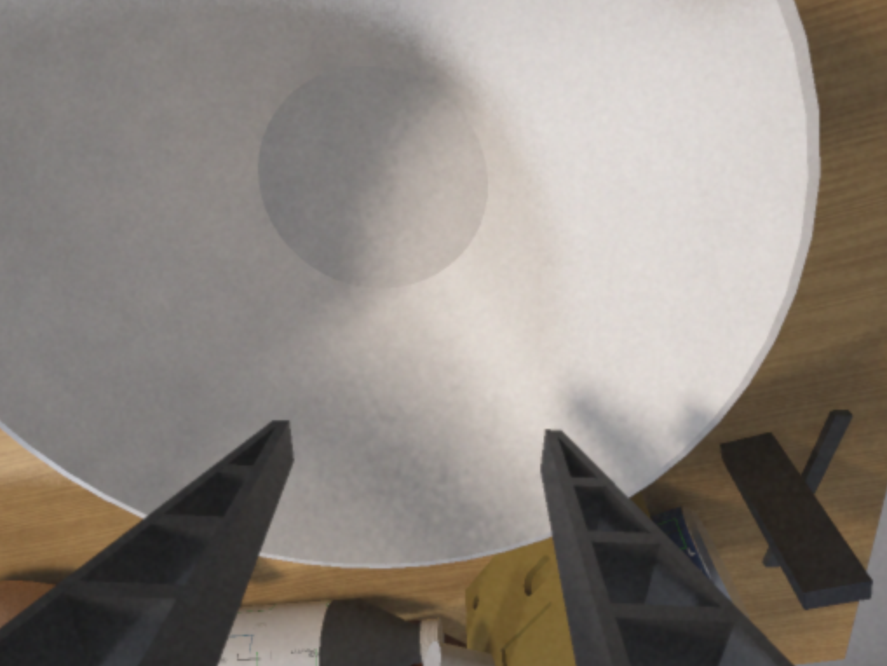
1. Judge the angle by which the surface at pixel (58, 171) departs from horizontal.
52 degrees.
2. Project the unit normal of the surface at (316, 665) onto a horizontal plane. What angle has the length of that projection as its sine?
46 degrees.
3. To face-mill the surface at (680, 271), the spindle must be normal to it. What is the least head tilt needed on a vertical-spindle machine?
54 degrees.
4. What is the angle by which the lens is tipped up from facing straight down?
36 degrees.
